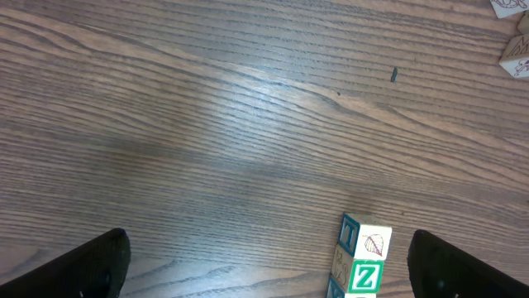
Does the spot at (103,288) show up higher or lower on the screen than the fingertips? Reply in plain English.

In the picture, the spot at (103,288) appears lower than the fingertips.

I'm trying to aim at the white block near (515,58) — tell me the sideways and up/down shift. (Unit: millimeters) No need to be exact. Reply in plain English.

236 mm to the right and 39 mm up in the end effector's frame.

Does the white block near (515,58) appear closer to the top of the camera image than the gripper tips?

Yes.

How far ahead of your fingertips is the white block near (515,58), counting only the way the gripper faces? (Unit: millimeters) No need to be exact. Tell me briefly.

About 193 mm.

